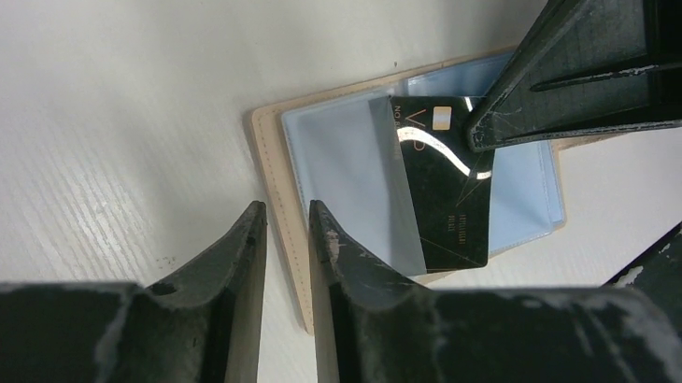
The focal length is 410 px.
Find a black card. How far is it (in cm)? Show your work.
Pixel: (449, 172)
Opposite edges: (437, 97), (467, 267)
Size in pixels = sqrt((467 - 437)^2 + (267 - 97)^2) = 173 px
Actual size ≈ 8.5 cm
Depth = focal length * actual size / size in pixels = 410 * 8.5 / 173 = 20.1 cm
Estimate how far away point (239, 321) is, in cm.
7.5
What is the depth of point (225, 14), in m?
0.170
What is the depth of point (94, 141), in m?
0.157
